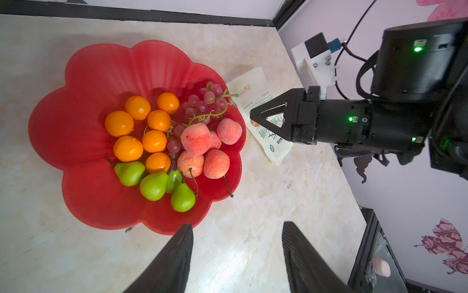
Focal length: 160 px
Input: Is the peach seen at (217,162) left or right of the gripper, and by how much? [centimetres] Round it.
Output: Left: 3 centimetres.
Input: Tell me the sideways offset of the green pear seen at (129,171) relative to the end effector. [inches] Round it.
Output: Left: 5 inches.
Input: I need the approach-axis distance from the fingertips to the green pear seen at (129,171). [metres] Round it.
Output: Around 0.11 metres.
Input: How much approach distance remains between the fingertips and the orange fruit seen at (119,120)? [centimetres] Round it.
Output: Around 14 centimetres.
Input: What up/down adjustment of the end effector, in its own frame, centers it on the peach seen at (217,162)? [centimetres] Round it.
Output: Down: 5 centimetres.
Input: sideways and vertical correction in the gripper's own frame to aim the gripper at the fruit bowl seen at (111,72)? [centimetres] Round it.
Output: Left: 16 centimetres / up: 6 centimetres.
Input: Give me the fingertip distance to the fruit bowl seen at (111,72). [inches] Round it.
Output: Around 10 inches.
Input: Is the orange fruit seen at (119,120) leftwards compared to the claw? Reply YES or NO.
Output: YES.
